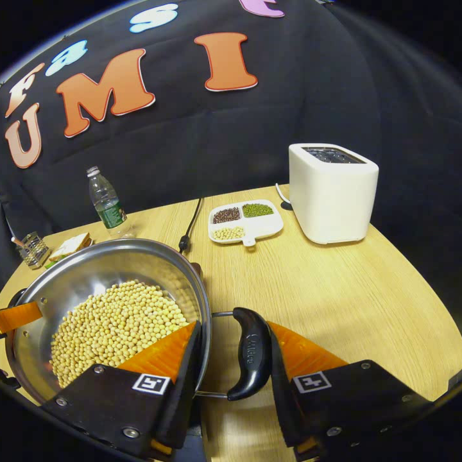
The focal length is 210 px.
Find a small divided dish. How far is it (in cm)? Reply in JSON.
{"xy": [263, 225], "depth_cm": 41.6}
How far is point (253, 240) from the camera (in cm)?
37.2
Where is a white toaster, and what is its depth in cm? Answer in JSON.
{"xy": [334, 177], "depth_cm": 25.3}
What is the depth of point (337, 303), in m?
0.242
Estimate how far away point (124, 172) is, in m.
0.606
